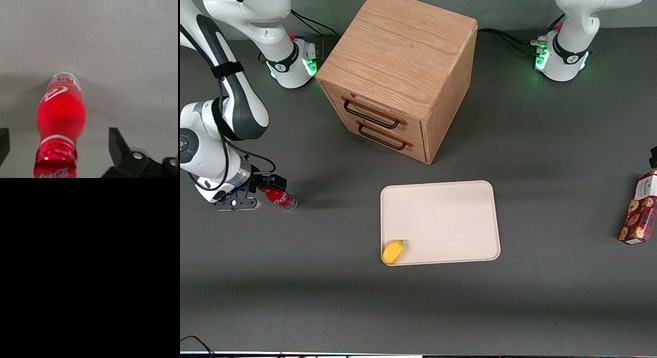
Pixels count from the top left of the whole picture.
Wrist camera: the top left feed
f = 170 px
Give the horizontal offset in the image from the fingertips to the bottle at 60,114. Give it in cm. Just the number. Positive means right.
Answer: 0.3
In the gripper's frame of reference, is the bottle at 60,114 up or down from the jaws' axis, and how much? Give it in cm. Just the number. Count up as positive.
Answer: 1.5
